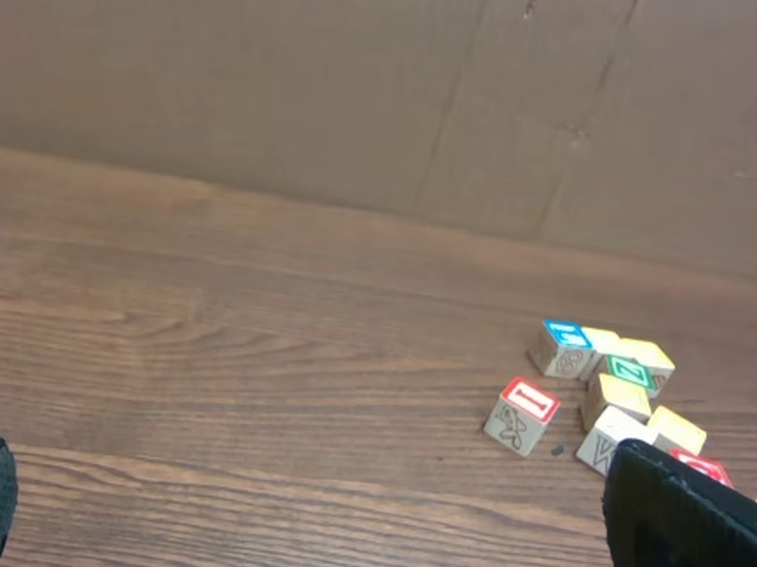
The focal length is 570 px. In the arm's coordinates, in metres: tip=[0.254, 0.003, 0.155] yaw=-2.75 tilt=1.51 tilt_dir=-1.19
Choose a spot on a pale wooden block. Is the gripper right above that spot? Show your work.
Pale wooden block: at (527, 405)
Where the gripper would land: below the image
Offset right in the image ≈ 0.167 m
Offset up in the image ≈ 0.190 m
Image right, in the arm's axes = (cos(yaw), sin(yaw)) = (cos(-2.75), sin(-2.75)) = (-0.924, -0.382)
Image up, in the arm's axes = (-sin(yaw), cos(yaw)) = (0.382, -0.924)
Move = offset right × image right + offset up × image up = 0.167 × (-0.924, -0.382) + 0.190 × (0.382, -0.924) = (-0.082, -0.239) m
New position = tip + move = (0.254, 0.003) + (-0.082, -0.239) = (0.172, -0.236) m
Length of the move = √((-0.082)² + (-0.239)²) = 0.253 m
Lined up (within 0.02 m)? 0.253 ≥ 0.02, so no
